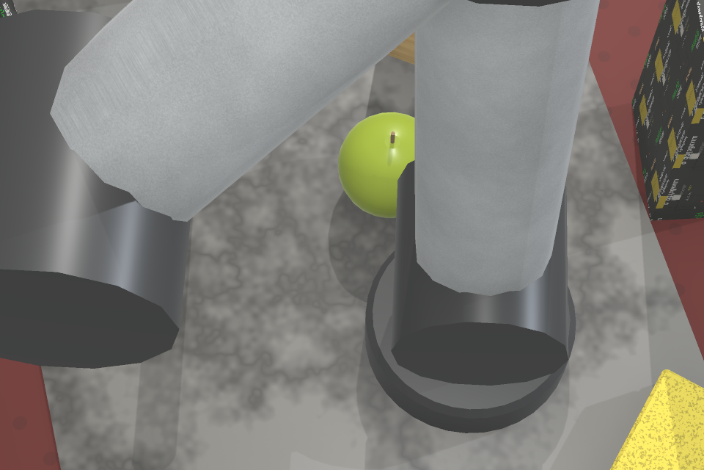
Would you say the spot at pixel (694, 73) sits under 200 centimeters away from the camera?
(A) No (B) Yes
Answer: B
Would you say the spot at pixel (452, 60) sits under 120 centimeters away from the camera?
(A) Yes (B) No
Answer: A
Would you say the spot at pixel (78, 243) sits under 80 centimeters away from the camera?
(A) No (B) Yes
Answer: B
